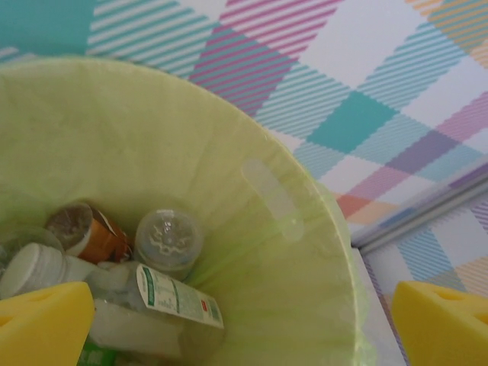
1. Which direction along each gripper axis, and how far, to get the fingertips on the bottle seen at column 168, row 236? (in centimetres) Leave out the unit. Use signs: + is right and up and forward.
-7.1, -10.7, 17.8
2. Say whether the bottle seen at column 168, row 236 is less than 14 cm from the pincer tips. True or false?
false
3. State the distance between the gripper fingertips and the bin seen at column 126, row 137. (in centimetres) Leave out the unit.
21.8
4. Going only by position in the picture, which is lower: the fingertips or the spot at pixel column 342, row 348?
the spot at pixel column 342, row 348
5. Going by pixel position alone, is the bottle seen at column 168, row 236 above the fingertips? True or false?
true
